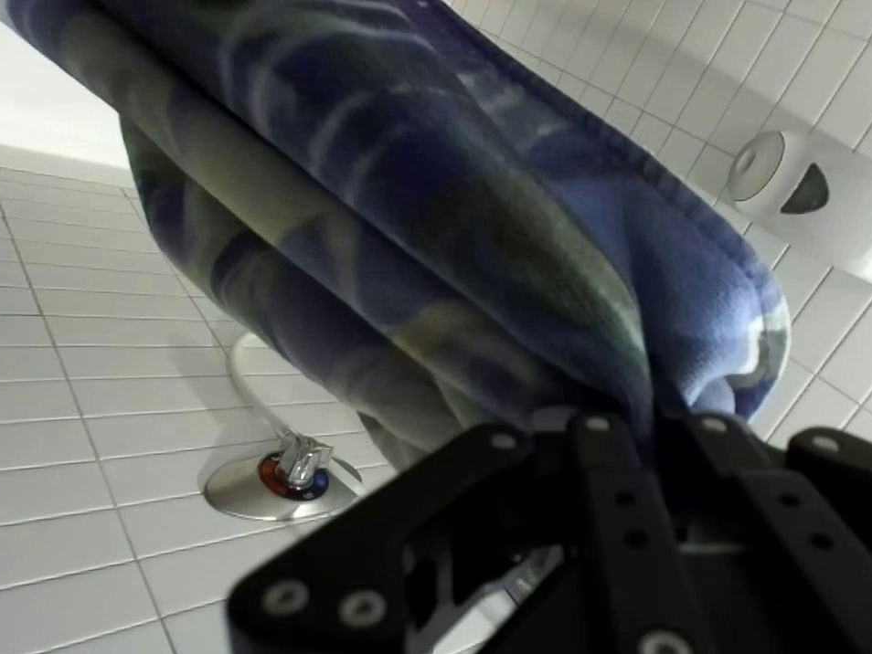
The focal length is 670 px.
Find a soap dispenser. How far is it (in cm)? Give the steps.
Location: (840, 209)
Endpoints: (806, 249), (859, 155)
Size in pixels = sqrt((859 - 806)^2 + (249 - 155)^2) = 108 px
Physical size ≈ 14.2 cm
Distance = focal length * physical size / size in pixels = 670 * 14.2 / 108 = 88.1 cm
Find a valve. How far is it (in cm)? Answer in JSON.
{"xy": [295, 476], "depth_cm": 83.7}
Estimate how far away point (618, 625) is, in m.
0.071
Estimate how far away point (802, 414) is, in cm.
103.8
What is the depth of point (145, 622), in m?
0.634
